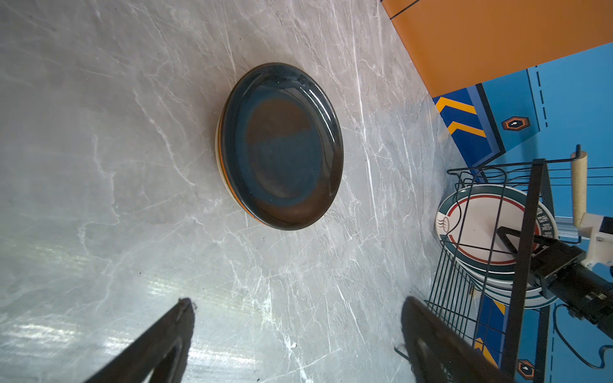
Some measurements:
**what depth is the spot at <158, 29> at
I need it in centimetres. Roughly is fine. Number only.**
18

**Checking: how far is the spot at <341, 274> from my camera right now, in centimetres? Roughly is fine. Number only.**
31

**Estimate how far from the lens the spot at <160, 304> is. I need it in centimetres. Roughly is fine. Number only.**
19

**the camera and the spot at <438, 280> more than 100 centimetres apart? True or false?**
False

**Work out which of the spot at <49, 354> and the spot at <326, 106> is closer to the camera.**
spot at <49, 354>

